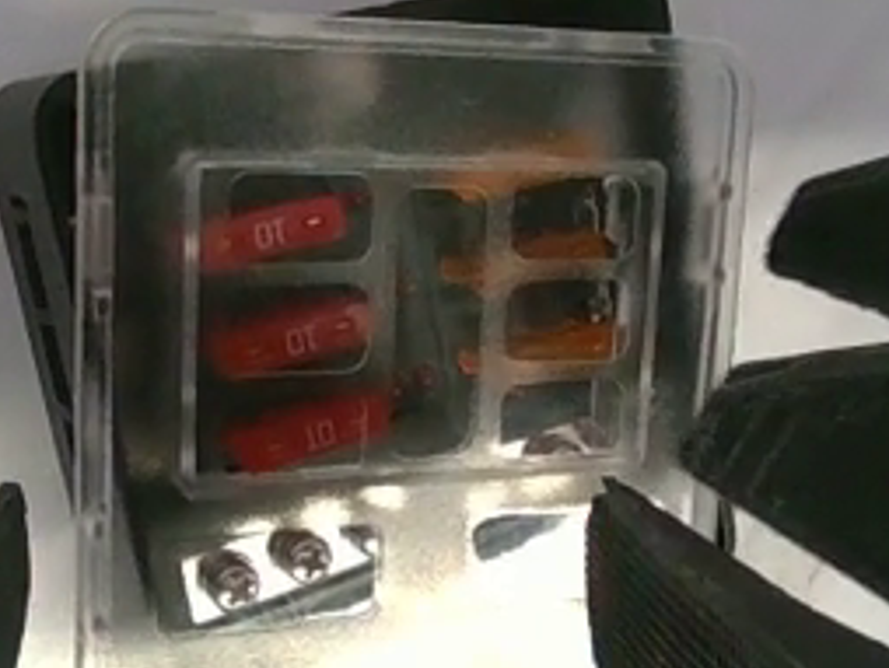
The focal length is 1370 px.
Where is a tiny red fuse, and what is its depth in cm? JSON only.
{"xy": [299, 225], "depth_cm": 15.5}
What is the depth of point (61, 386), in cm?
17.2
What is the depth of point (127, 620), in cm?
15.7
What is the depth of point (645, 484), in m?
0.176
